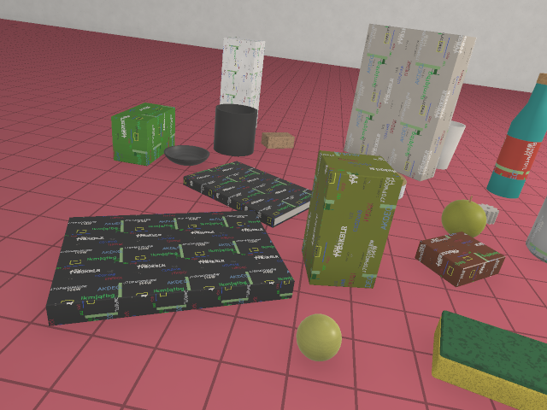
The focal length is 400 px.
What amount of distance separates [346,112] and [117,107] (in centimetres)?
72.3

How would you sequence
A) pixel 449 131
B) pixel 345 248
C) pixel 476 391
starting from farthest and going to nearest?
pixel 449 131 → pixel 345 248 → pixel 476 391

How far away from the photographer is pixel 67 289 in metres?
0.36

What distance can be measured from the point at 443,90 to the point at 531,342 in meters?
0.51

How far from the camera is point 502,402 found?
334 mm

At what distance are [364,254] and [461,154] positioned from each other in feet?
2.42

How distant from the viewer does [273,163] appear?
0.81 meters

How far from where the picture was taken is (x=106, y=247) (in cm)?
43.2

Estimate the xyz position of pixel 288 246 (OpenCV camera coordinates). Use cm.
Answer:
(2.0, 5.4, 52.4)

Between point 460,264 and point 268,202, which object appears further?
point 268,202

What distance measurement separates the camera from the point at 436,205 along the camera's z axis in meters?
0.71

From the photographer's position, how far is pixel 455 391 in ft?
1.12

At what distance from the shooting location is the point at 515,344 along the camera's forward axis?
0.36 meters

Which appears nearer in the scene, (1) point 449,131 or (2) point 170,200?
(2) point 170,200

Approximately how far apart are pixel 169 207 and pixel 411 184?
1.561 feet

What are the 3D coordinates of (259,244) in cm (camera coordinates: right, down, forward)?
(-1.7, 4.7, 47.3)

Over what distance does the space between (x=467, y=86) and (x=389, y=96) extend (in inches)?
79.03

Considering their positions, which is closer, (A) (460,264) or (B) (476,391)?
(B) (476,391)

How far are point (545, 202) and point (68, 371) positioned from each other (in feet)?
2.02

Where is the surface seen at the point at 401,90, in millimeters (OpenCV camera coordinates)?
(256, -230, 801)

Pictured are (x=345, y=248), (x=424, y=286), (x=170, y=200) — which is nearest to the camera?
(x=345, y=248)

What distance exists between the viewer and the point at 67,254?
0.41 meters

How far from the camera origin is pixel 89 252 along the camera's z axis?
0.42 m
